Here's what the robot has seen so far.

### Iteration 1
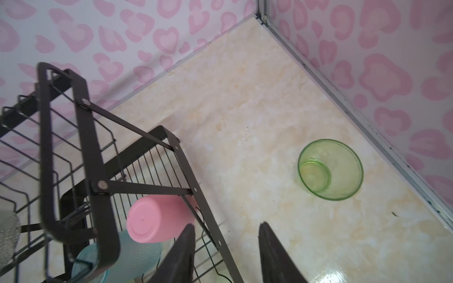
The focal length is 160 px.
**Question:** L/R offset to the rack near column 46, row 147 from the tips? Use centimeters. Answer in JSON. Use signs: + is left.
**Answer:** {"left_cm": 12.3}


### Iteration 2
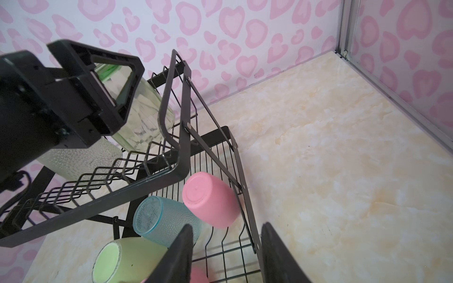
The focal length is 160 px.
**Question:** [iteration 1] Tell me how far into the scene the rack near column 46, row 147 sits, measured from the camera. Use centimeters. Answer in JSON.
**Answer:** {"answer_cm": 11.0}

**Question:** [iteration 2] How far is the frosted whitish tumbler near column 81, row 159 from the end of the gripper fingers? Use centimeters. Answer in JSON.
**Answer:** {"answer_cm": 23.7}

